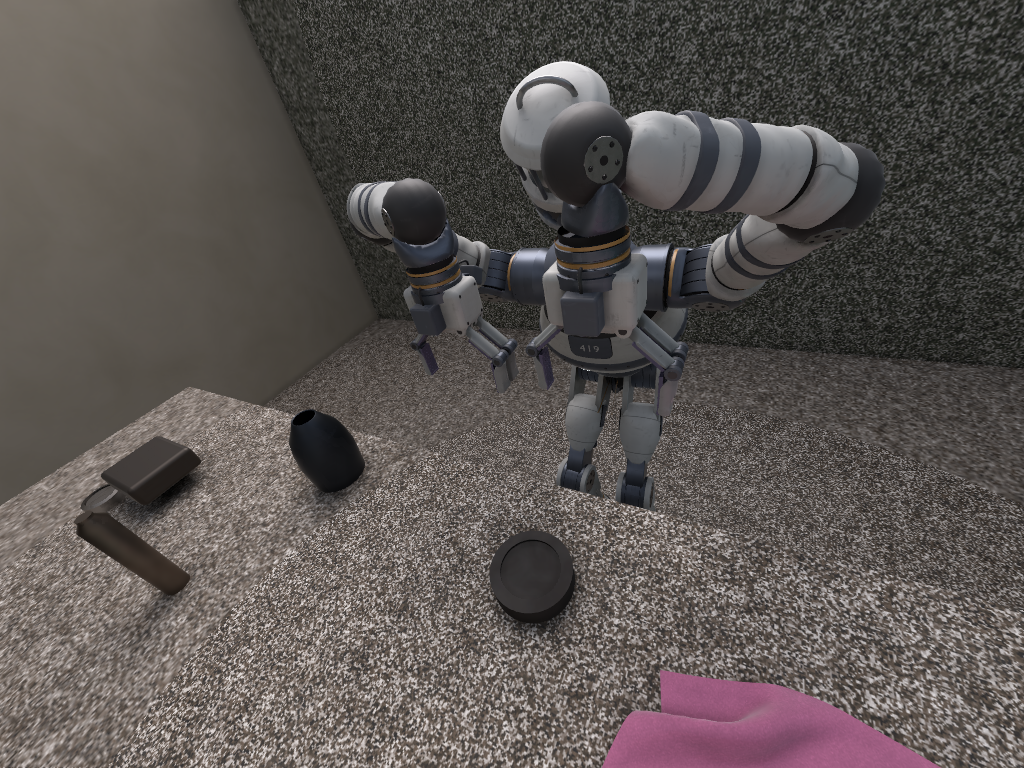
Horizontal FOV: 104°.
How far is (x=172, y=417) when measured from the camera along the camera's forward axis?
42.47 inches

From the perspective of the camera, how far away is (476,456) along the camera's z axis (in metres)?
1.859

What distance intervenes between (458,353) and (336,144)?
4.827 ft

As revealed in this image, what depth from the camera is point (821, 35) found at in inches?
52.63

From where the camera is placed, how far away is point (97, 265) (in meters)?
1.840

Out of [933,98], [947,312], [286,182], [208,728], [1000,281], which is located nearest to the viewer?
[208,728]

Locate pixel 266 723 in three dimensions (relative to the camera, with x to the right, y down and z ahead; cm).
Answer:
(-28.6, 39.5, 46.8)

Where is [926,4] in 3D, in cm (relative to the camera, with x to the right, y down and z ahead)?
(124.8, -114.2, 120.8)

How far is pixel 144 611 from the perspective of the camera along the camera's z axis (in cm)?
61.9

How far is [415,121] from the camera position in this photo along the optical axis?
2.147 metres

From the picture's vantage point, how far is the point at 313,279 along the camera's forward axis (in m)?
2.780

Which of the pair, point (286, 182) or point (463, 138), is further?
point (286, 182)

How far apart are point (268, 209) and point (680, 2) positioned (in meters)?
2.350

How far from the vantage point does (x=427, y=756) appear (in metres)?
0.415

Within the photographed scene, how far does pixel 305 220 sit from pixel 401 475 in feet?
8.488

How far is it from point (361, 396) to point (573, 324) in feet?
7.622

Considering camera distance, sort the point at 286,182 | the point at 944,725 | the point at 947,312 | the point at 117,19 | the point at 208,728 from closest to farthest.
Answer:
1. the point at 944,725
2. the point at 208,728
3. the point at 947,312
4. the point at 117,19
5. the point at 286,182

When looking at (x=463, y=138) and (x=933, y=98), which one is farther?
(x=463, y=138)

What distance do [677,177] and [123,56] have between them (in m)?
2.771

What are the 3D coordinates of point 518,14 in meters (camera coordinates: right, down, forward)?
(0.027, -1.532, 1.665)

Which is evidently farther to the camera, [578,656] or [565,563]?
[565,563]

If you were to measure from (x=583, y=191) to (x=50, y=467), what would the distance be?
2643 millimetres

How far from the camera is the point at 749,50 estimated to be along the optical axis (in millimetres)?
1432
